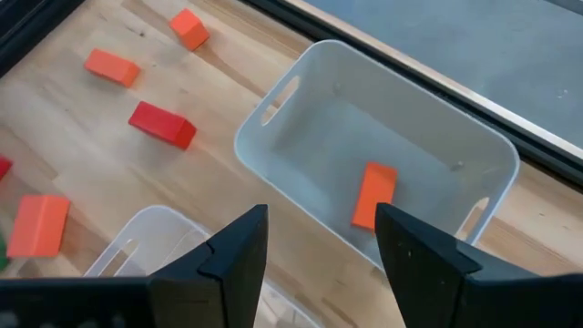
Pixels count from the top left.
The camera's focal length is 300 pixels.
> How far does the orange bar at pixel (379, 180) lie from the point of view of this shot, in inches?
The orange bar at pixel (379, 180) appears at a camera distance of 10.8 inches.
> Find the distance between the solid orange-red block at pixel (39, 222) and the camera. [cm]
The distance from the camera to the solid orange-red block at pixel (39, 222) is 29.2 centimetres.
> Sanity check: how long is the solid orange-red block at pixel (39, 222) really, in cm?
From one end to the other, the solid orange-red block at pixel (39, 222) is roughly 6.0 centimetres.
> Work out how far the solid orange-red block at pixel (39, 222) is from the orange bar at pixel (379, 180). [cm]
The distance separating the solid orange-red block at pixel (39, 222) and the orange bar at pixel (379, 180) is roughly 33.8 centimetres.
